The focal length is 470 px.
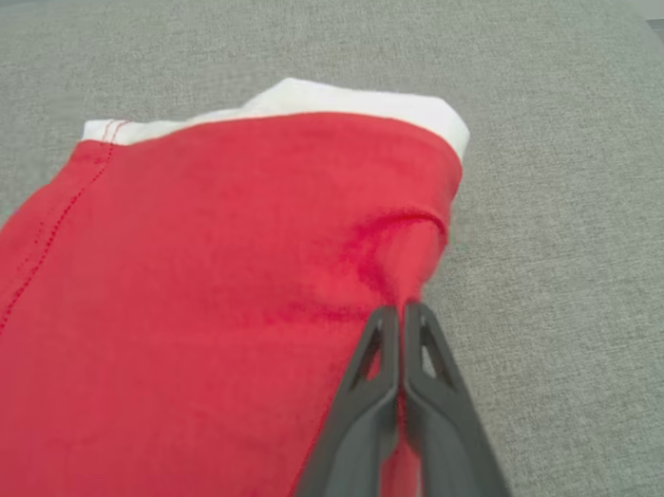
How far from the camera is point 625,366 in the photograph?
0.175 m

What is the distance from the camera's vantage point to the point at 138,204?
0.554 ft

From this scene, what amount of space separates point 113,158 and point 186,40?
11.6cm

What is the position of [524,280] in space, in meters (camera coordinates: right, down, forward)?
(0.084, 0.014, 0.196)

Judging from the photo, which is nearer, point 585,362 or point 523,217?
point 585,362

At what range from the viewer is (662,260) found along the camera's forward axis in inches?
7.60

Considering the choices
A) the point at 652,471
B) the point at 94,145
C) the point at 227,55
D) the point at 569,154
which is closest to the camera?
the point at 652,471

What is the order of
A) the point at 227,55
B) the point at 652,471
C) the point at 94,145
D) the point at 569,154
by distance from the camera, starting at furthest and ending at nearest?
the point at 227,55
the point at 569,154
the point at 94,145
the point at 652,471

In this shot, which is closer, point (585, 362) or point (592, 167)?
point (585, 362)

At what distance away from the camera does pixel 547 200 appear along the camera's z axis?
216mm

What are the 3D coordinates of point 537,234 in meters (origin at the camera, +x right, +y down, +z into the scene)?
(0.094, -0.006, 0.207)

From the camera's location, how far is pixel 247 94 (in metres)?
0.251

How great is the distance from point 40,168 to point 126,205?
0.087m

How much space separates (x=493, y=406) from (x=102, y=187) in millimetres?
169

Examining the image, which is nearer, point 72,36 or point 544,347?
point 544,347

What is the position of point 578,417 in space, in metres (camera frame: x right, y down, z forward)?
(0.096, 0.066, 0.168)

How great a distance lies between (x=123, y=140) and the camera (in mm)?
200

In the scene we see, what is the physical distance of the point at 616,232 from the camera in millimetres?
203

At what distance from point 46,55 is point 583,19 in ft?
1.011

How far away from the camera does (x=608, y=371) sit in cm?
17.5

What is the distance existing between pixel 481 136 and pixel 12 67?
25.0 centimetres

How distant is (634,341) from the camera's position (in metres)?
0.178

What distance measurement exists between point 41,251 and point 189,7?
0.189 m
